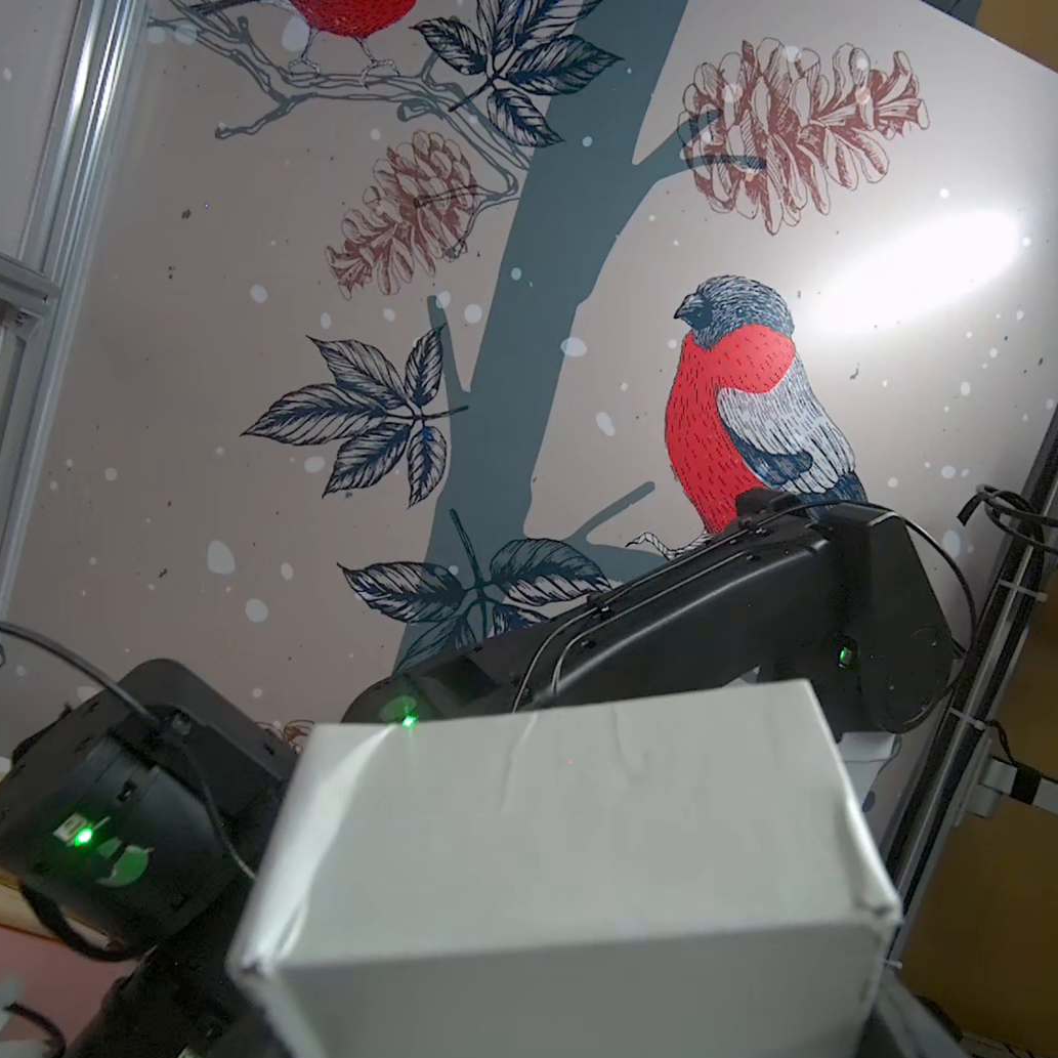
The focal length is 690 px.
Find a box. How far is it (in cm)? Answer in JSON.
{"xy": [563, 937], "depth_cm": 7.3}
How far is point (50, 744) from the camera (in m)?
0.210
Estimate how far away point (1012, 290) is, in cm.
70.4
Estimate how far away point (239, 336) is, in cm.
69.3
